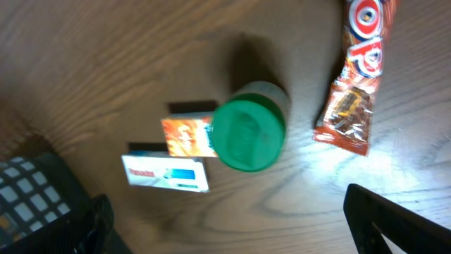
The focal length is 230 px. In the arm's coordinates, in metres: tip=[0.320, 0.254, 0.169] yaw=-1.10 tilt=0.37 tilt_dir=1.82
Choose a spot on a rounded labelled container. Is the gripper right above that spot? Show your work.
Rounded labelled container: at (251, 118)
Spot straight below the gripper: (267, 130)
Gap right in the picture ≈ -0.014 m
Gap up in the picture ≈ 0.008 m
Picture right, in the arm's axes = (cos(yaw), sin(yaw)) = (cos(-1.10), sin(-1.10)) = (0.454, -0.891)
Picture up, in the arm's axes = (-sin(yaw), cos(yaw)) = (0.891, 0.454)
Move = gap right · picture right + gap up · picture up = -0.014 · (0.454, -0.891) + 0.008 · (0.891, 0.454) = (0.001, 0.016) m
New position = tip + move = (0.320, 0.254) + (0.001, 0.016) = (0.321, 0.270) m
Distance to move = √(0.001² + 0.016²) = 0.016 m
Lined up (within 0.02 m)? 0.016 < 0.02, so yes
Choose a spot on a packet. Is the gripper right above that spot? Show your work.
Packet: at (343, 124)
Spot straight below the gripper: (267, 130)
Gap right in the picture ≈ 0.062 m
Gap up in the picture ≈ -0.007 m, ignoring height (the point only appears above the landing spot because of the viewpoint)
Picture right, in the arm's axes = (cos(yaw), sin(yaw)) = (cos(-1.10), sin(-1.10)) = (0.454, -0.891)
Picture up, in the arm's axes = (-sin(yaw), cos(yaw)) = (0.891, 0.454)
Move = gap right · picture right + gap up · picture up = 0.062 · (0.454, -0.891) + (-0.007) · (0.891, 0.454) = (0.022, -0.058) m
New position = tip + move = (0.320, 0.254) + (0.022, -0.058) = (0.342, 0.196) m
Distance to move = √(0.022² + (-0.058)²) = 0.062 m
Lined up (within 0.02 m)? 0.062 ≥ 0.02, so no
